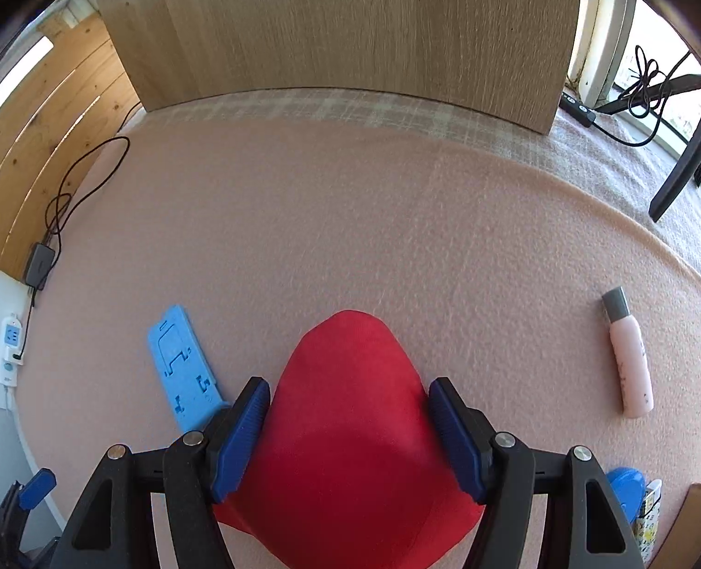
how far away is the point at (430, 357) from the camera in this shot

0.126 m

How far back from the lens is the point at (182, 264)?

0.175 m

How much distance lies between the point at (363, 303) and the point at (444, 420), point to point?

0.070 m

